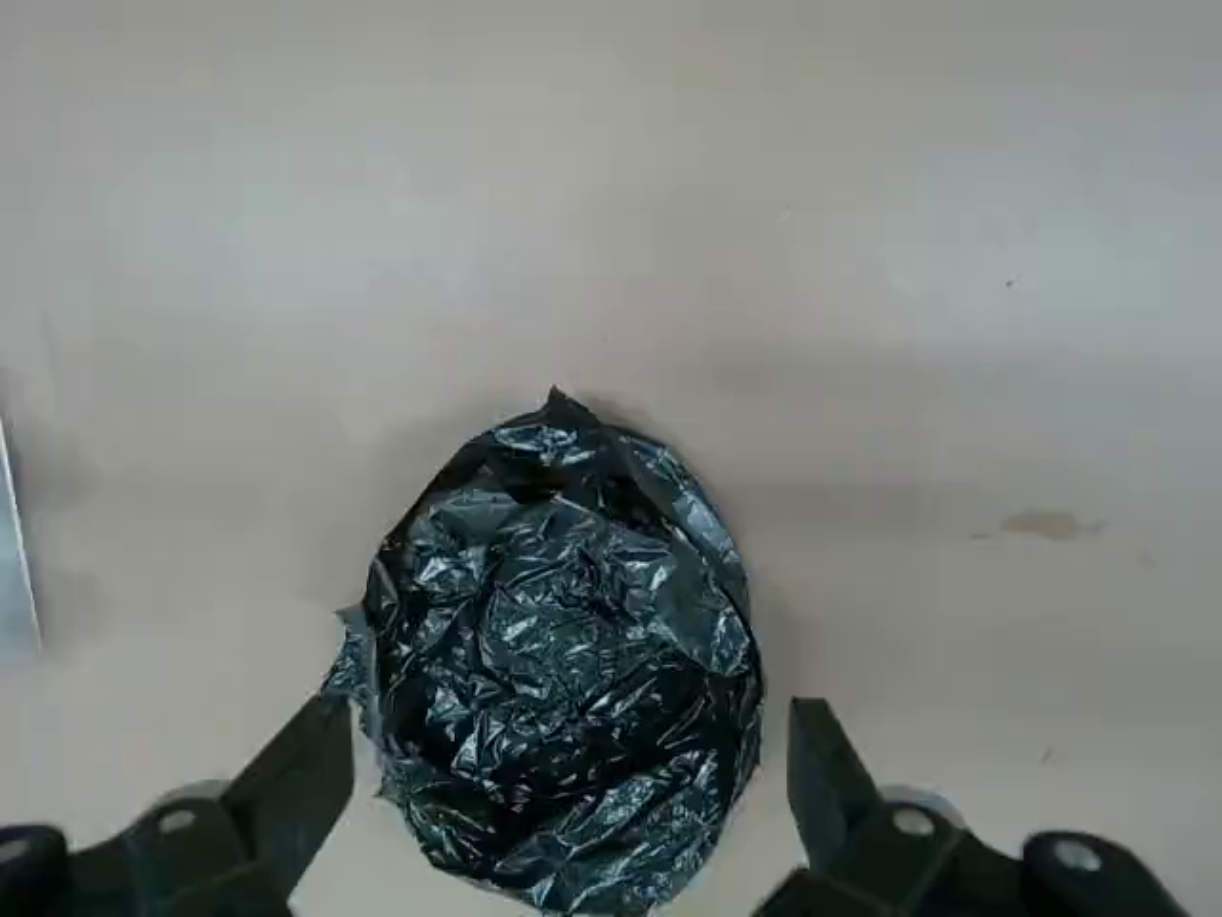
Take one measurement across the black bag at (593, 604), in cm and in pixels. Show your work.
Real span ~ 36.2 cm
Edges: (454, 873), (673, 452)
Span in the image = sqrt((673 - 454)**2 + (873 - 452)**2) = 475 px
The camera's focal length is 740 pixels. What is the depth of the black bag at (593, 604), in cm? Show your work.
Depth = focal length * real span / span in the image = 740 * 36.2 / 475 = 56.4 cm
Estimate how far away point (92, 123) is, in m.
0.509
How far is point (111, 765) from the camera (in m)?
0.618
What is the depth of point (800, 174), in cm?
52.2
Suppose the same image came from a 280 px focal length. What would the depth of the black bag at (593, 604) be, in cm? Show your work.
Depth = focal length * real span / span in the image = 280 * 36.2 / 475 = 21.3 cm
